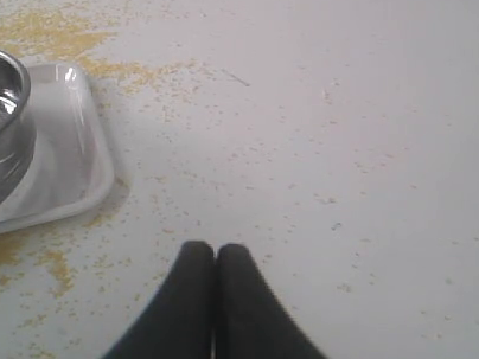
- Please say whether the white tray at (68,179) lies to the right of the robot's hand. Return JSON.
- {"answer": false}
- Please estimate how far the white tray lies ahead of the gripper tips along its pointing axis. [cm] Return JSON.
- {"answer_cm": 25.6}
